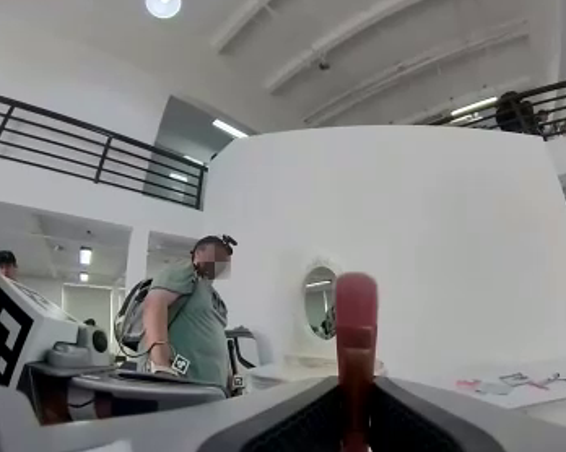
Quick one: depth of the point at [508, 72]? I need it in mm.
Looks like 3717 mm.
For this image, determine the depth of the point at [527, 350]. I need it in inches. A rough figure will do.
That's 28 in.
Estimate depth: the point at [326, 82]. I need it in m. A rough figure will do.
Depth: 5.54 m.
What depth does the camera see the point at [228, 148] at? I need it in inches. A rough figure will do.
About 152 in.
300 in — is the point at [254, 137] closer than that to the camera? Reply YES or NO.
YES
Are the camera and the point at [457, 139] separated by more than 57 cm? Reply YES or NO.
YES
